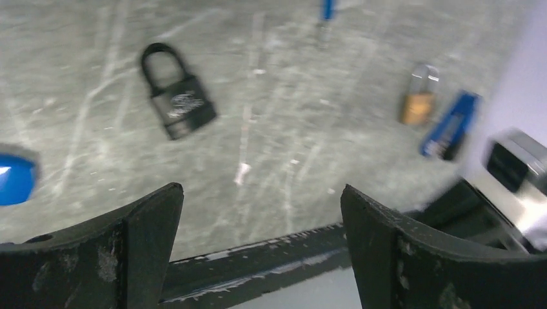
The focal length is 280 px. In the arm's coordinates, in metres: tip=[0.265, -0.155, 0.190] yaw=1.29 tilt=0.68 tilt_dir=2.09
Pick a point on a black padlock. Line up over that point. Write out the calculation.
Black padlock: at (183, 105)
Going straight down, the gripper lands at: (188, 115)
Gap right in the image ≈ -0.003 m
Gap up in the image ≈ 0.010 m
Image right, in the arm's axes = (cos(yaw), sin(yaw)) = (cos(1.29), sin(1.29)) = (0.277, 0.961)
Image up, in the arm's axes = (-sin(yaw), cos(yaw)) = (-0.961, 0.277)
Move = gap right × image right + gap up × image up = -0.003 × (0.277, 0.961) + 0.010 × (-0.961, 0.277) = (-0.010, 0.000) m
Target = tip + move = (0.265, -0.155) + (-0.010, 0.000) = (0.255, -0.155) m
Length of the move = √((-0.010)² + 0.000²) = 0.010 m
Lined up already (within 0.02 m)? 0.010 < 0.02, so yes
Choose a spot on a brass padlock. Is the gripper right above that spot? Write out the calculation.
Brass padlock: at (420, 96)
Going straight down, the gripper lands at: (188, 115)
Gap right in the image ≈ 0.393 m
Gap up in the image ≈ -0.022 m (measured parallel to the ground, though from here the point appears above the landing spot)
Image right, in the arm's axes = (cos(yaw), sin(yaw)) = (cos(1.29), sin(1.29)) = (0.277, 0.961)
Image up, in the arm's axes = (-sin(yaw), cos(yaw)) = (-0.961, 0.277)
Move = gap right × image right + gap up × image up = 0.393 × (0.277, 0.961) + (-0.022) × (-0.961, 0.277) = (0.130, 0.372) m
Target = tip + move = (0.265, -0.155) + (0.130, 0.372) = (0.395, 0.217) m
Length of the move = √(0.130² + 0.372²) = 0.394 m
Lined up (within 0.02 m)? 0.394 ≥ 0.02, so no
